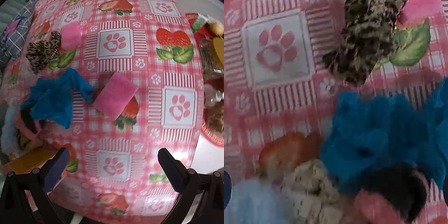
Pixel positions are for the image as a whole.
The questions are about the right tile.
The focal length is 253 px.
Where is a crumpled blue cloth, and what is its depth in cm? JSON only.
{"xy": [400, 130], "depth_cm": 22.3}
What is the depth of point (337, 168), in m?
0.203
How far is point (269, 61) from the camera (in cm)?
25.3
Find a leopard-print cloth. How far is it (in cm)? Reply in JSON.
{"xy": [371, 28], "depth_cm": 17.2}
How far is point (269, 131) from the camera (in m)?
0.254
